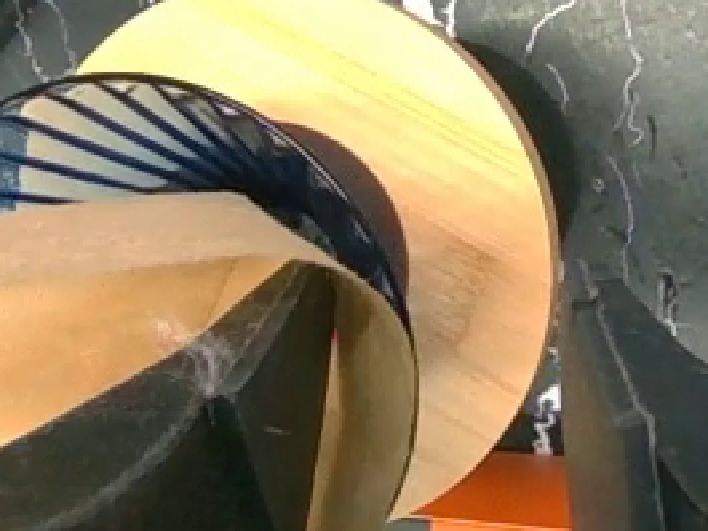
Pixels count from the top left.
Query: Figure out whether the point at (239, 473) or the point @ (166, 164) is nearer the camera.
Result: point at (239, 473)
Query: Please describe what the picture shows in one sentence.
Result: Dark gripper fingers are near a tan, paper-like item and a dark ribbed, round-rimmed object, with a round light-wood piece on a dark surface with white veins and something orange at the bottom edge.
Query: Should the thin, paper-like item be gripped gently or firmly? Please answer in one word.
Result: Gently
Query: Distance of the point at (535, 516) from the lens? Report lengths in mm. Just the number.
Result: 341
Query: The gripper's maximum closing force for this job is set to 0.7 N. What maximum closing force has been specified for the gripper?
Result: 0.7 N
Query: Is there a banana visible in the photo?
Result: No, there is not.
